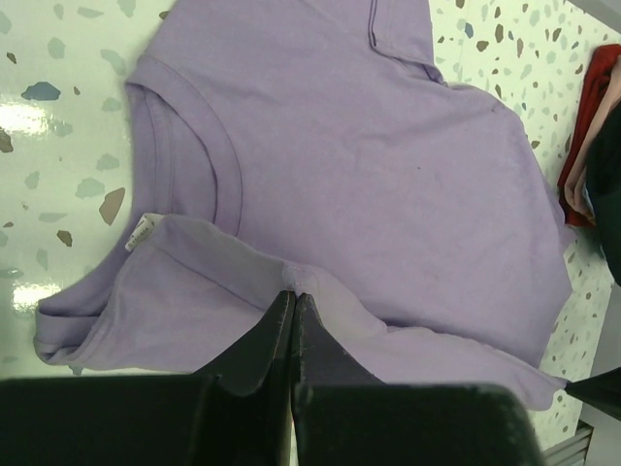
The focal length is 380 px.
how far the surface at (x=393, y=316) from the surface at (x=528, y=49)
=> 0.356 meters
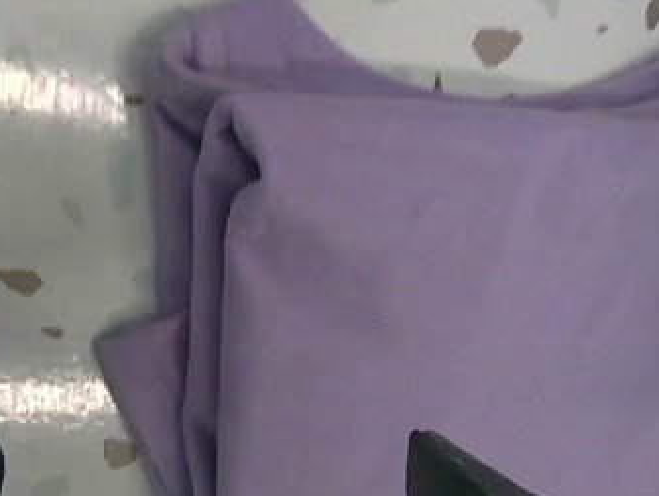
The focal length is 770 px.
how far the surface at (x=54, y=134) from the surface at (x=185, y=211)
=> 0.038 meters
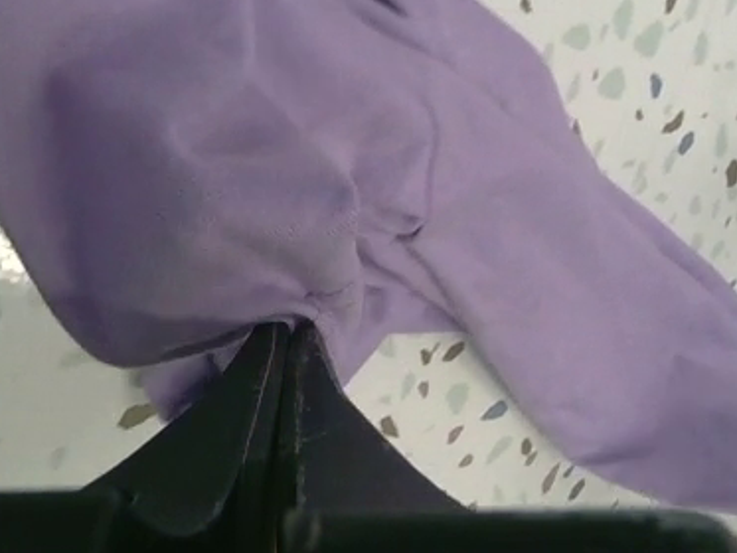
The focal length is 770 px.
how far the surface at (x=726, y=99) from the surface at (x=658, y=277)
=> 0.120 meters
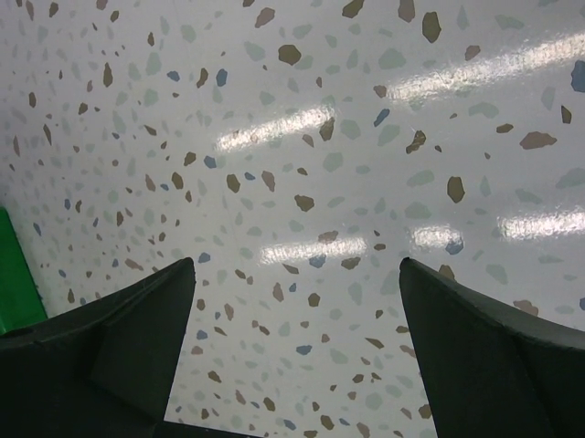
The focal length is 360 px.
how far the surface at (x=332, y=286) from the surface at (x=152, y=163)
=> 0.236 meters
